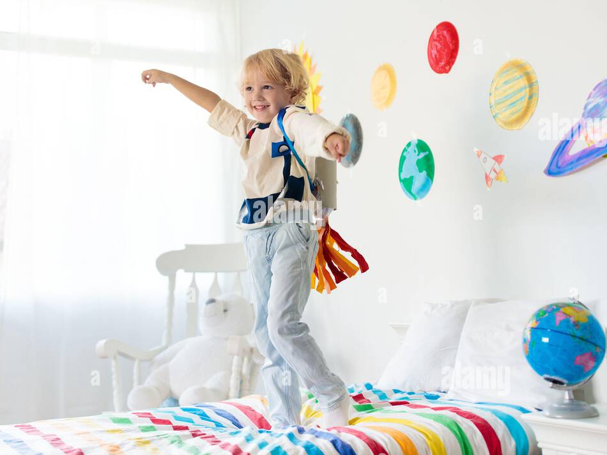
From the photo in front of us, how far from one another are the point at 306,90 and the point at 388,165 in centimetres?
78

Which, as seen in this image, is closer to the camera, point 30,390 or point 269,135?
point 269,135

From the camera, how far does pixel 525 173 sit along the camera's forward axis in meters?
2.14

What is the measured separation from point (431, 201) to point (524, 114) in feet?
1.56

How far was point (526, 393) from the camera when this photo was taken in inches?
70.4

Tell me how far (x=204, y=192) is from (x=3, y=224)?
0.90 m

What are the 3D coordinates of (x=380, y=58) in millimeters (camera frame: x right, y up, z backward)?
(274, 601, -2757)

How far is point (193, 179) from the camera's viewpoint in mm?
3558

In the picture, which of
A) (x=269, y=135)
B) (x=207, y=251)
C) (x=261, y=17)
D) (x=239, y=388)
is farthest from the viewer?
(x=261, y=17)

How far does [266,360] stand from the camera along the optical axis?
1871 millimetres

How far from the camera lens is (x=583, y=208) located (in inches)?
77.4

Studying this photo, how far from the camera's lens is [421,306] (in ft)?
8.04

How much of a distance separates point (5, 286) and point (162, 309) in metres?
0.68

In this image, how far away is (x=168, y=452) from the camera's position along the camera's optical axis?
139 cm

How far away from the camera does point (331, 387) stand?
5.66 ft

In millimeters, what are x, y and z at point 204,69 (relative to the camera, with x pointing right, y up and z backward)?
(-467, 747, -3641)

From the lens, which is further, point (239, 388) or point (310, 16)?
point (310, 16)

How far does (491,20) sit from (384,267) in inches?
36.2

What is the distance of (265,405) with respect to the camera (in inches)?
78.2

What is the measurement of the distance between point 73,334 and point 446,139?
1.83 meters

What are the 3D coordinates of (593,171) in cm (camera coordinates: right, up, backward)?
(72, 14, -193)

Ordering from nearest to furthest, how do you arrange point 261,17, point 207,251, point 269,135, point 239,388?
1. point 269,135
2. point 239,388
3. point 207,251
4. point 261,17

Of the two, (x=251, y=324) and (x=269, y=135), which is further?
(x=251, y=324)
